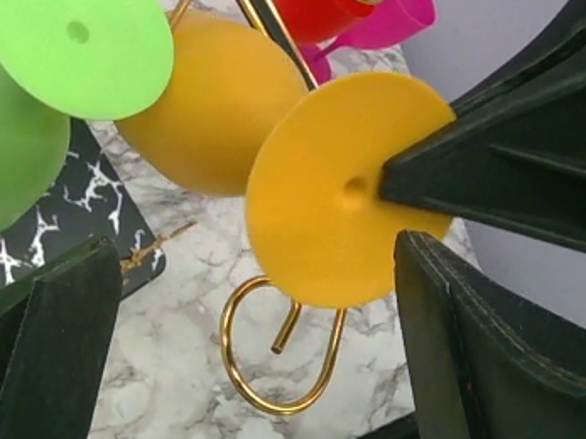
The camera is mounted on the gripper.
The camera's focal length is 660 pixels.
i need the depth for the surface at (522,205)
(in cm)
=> 21.0 cm
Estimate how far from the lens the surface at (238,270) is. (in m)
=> 0.631 m
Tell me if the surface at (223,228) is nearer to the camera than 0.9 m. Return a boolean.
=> true
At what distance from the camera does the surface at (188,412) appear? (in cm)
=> 54.6 cm
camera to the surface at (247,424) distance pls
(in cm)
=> 58.2 cm
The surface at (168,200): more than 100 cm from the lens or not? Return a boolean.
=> false
